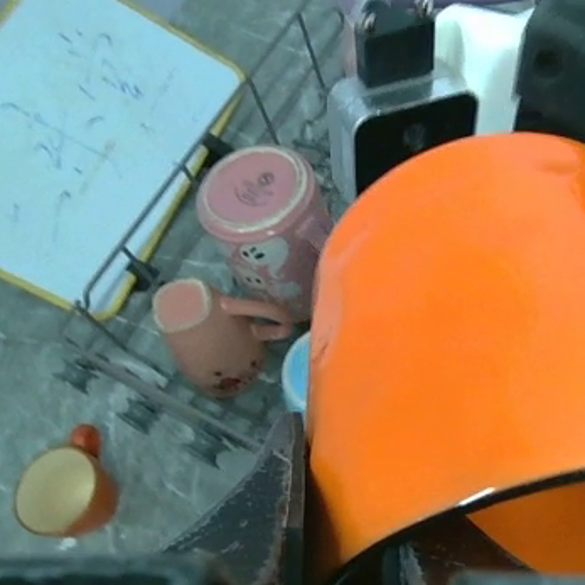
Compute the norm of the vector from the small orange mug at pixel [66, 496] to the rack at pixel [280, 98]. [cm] About 44.0cm apart.
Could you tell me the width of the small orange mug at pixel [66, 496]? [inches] Maybe 2.7in.
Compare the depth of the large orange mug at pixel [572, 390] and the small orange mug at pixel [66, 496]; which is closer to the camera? It's the large orange mug.
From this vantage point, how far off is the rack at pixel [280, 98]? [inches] Close to 26.6in.
